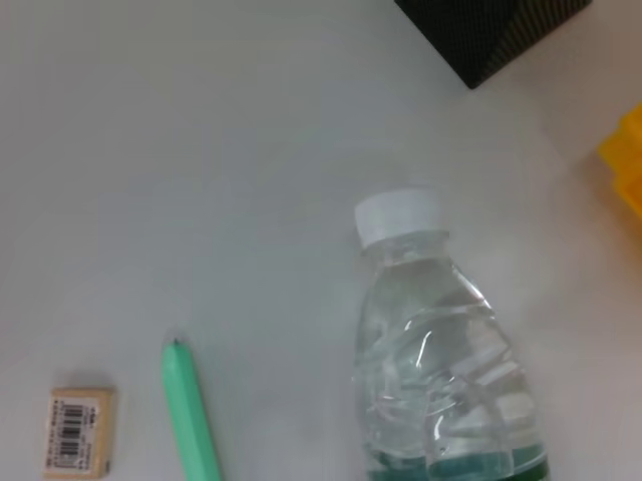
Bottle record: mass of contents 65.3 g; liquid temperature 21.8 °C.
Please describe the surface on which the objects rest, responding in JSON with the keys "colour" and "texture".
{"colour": "light grey", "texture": "smooth"}
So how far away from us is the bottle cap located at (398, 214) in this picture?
Roughly 9.9 inches from the viewpoint.
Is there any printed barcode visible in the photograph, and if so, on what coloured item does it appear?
Yes, on a tan block
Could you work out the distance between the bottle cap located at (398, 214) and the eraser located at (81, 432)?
I get 5.8 inches.
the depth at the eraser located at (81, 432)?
That's 8.9 inches.
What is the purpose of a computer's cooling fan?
A cooling fan moves air through the computer to carry heat away from its components.
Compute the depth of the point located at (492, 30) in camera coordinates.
It's roughly 8.6 inches from the lens.
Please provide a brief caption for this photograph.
Bottle and small items on a pale surface
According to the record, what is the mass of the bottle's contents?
65.3 g
